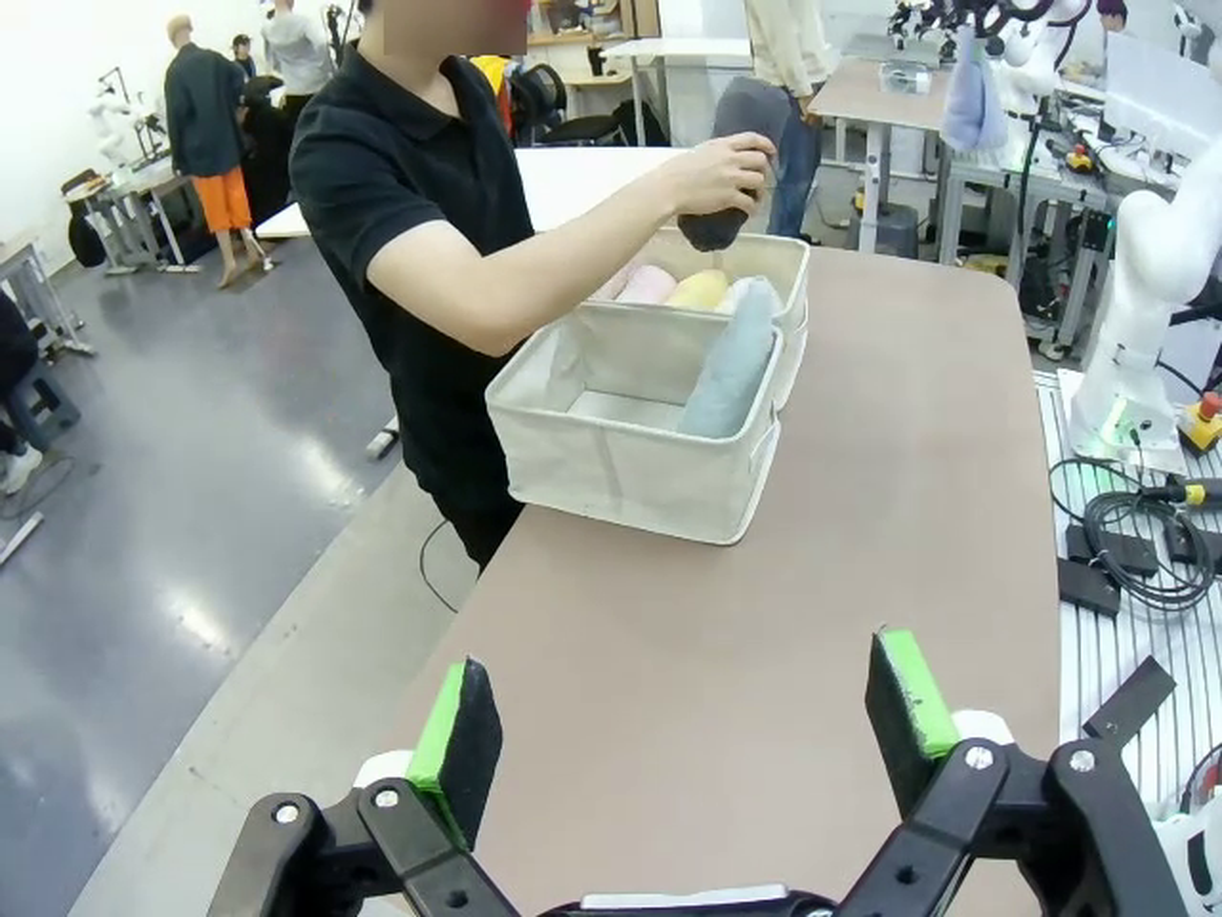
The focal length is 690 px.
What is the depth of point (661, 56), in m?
3.173
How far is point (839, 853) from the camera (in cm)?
46.8
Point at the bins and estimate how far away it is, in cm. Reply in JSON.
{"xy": [642, 430], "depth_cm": 64.5}
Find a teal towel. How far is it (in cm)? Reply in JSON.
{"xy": [732, 365], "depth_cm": 70.4}
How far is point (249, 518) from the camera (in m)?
2.126
